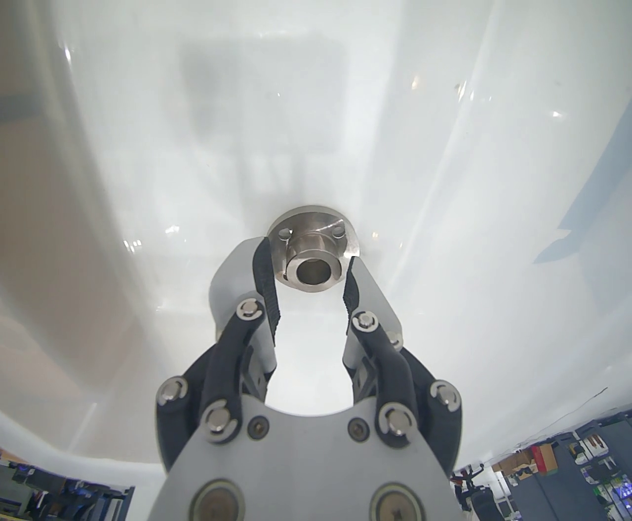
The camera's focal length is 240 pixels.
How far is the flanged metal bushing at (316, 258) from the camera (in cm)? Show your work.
Physical size ~ 4.8 cm
Endpoints: (308, 206), (322, 291)
Size in pixels = sqrt((322 - 308)**2 + (291 - 206)**2) = 86 px
Depth = focal length * physical size / size in pixels = 240 * 4.8 / 86 = 13.4 cm
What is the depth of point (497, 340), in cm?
23.5
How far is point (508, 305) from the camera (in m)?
0.198
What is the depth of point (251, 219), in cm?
13.3
